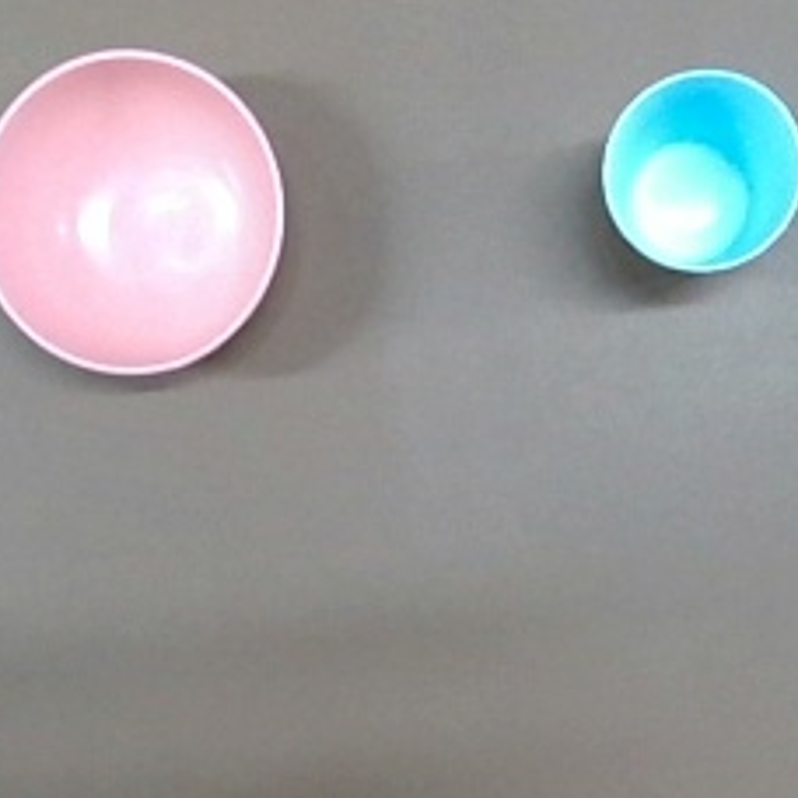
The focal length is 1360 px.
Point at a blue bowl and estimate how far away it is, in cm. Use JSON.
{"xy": [705, 166], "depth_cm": 58.7}
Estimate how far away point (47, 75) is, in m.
0.576
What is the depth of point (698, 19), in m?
0.590
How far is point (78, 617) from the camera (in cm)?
64.3
